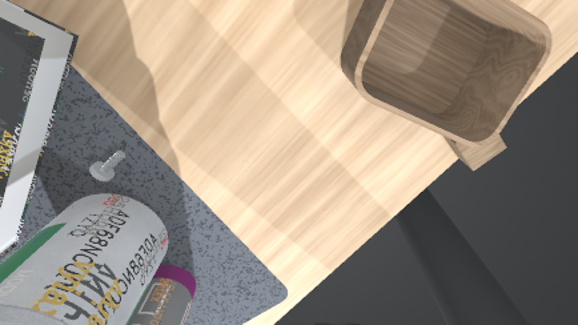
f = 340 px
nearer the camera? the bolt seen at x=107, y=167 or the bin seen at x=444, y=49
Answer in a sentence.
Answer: The bin is closer.
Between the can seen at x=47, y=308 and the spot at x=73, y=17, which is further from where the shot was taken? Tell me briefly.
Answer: Probably the spot at x=73, y=17.
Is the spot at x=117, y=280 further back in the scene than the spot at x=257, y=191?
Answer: no
